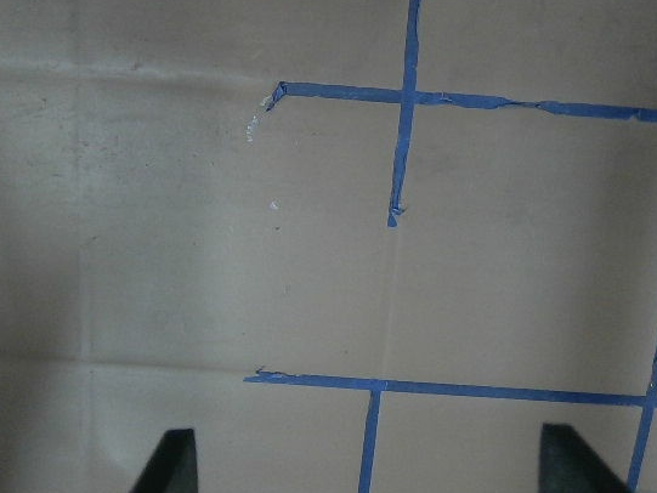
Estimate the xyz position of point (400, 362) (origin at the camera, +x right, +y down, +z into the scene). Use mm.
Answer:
(61, 99, 484)

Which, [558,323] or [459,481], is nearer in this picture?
[558,323]

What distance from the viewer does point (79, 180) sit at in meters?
0.443

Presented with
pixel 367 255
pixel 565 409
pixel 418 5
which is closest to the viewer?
pixel 418 5

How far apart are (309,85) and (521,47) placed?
0.536 feet

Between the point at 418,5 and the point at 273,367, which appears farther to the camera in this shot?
the point at 273,367

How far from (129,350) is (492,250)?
0.314m

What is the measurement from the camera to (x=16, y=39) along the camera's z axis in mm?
418

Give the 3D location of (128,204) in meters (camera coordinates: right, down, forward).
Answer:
(-0.160, -0.033, 0.449)

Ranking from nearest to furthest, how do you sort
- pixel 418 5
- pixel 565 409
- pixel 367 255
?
pixel 418 5 < pixel 367 255 < pixel 565 409

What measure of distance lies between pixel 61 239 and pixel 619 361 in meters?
0.478

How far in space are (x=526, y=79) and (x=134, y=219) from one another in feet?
1.069

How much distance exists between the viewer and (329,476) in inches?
20.02

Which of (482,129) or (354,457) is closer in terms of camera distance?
(482,129)

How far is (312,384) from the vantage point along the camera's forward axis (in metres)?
0.488

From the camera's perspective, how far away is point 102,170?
0.442 m

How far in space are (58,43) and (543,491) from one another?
0.433 m

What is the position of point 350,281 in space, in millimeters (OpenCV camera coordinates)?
(18, 29, 467)

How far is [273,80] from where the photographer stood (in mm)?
428

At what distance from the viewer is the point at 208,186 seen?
0.446m

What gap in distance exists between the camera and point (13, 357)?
1.565 feet

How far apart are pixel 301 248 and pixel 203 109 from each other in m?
0.133

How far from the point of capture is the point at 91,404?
1.603 ft
